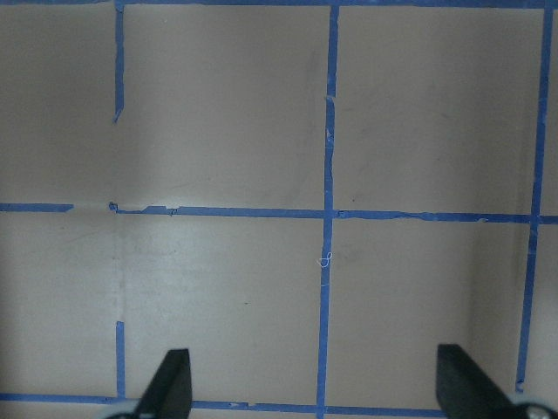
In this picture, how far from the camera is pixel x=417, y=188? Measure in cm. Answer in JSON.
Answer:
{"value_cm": 46.7}
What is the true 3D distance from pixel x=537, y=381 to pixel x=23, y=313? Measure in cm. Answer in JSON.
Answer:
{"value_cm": 62.7}
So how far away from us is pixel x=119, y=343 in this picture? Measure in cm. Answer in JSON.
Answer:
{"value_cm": 49.4}
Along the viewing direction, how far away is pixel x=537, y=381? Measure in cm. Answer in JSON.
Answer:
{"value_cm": 48.3}
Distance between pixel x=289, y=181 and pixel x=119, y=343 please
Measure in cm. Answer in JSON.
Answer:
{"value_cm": 28.6}
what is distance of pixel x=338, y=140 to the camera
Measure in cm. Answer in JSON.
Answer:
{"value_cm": 46.5}
